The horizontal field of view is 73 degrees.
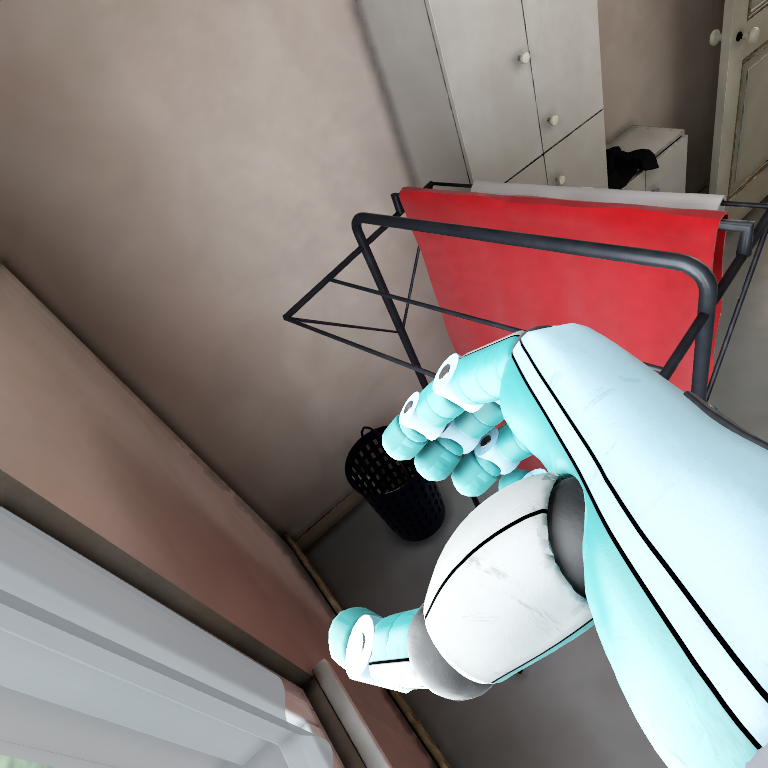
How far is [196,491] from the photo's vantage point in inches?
53.05

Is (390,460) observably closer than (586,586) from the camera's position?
No

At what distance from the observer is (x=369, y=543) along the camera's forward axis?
7.319 feet

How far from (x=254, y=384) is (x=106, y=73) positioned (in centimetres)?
96.0

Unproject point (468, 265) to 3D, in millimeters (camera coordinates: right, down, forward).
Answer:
(186, -261, 1151)

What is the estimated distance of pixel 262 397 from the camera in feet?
6.093

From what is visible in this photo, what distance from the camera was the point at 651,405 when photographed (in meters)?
0.096

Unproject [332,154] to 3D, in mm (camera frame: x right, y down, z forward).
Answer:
(-159, -710, 1616)

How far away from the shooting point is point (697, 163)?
9.150ft

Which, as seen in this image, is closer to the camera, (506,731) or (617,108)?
(506,731)

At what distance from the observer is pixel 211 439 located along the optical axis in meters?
1.812

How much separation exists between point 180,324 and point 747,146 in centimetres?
268.2

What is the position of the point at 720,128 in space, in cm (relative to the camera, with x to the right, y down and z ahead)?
(147.2, -111.8, 228.6)

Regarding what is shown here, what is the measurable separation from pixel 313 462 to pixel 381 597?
593mm

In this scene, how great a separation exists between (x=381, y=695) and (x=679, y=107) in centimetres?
282.4

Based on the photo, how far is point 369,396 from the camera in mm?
2154

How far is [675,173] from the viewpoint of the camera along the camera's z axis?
88.39 inches

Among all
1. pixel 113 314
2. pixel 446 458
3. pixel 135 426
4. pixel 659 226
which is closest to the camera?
pixel 446 458

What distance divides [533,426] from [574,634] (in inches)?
1.62

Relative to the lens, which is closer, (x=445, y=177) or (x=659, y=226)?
(x=659, y=226)

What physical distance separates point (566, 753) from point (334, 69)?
6.901ft

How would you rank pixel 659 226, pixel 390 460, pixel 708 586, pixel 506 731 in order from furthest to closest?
pixel 390 460 → pixel 506 731 → pixel 659 226 → pixel 708 586

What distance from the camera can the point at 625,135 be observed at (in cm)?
230.7
